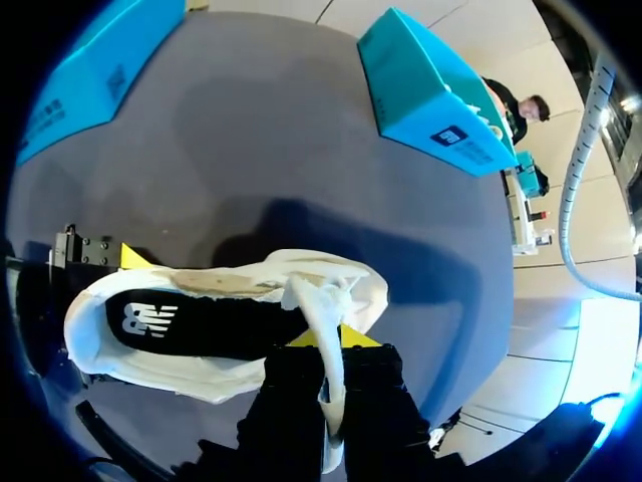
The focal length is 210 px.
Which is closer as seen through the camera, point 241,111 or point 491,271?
point 241,111

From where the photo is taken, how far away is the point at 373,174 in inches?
11.25

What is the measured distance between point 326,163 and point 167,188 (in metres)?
0.19

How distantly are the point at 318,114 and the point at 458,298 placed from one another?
0.41 metres

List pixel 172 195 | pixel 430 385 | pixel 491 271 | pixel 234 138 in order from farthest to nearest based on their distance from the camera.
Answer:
1. pixel 491 271
2. pixel 430 385
3. pixel 234 138
4. pixel 172 195

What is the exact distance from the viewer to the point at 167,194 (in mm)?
162

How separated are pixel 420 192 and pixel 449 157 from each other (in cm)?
13.6

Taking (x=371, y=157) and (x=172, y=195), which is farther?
(x=371, y=157)

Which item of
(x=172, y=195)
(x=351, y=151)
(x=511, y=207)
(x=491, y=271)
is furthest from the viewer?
(x=511, y=207)

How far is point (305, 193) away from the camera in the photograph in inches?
9.26

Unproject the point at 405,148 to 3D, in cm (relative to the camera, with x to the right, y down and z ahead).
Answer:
(12.5, -17.4, 32.8)

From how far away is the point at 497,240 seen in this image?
506 mm

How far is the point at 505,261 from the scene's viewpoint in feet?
1.77

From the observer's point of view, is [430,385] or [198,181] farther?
[430,385]

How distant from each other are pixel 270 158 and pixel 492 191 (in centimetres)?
66.6

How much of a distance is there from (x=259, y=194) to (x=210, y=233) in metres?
0.07

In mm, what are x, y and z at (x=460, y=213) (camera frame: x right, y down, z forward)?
(272, -73, 395)

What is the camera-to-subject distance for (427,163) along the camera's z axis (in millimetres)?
354

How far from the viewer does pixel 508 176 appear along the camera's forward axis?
1.21 metres

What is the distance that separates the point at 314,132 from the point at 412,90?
0.507 feet

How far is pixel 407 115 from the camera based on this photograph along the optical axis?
24.5 cm

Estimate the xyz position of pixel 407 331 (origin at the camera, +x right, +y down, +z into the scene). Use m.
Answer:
(0.112, 0.130, 0.292)

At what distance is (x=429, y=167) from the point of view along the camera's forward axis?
1.169 feet
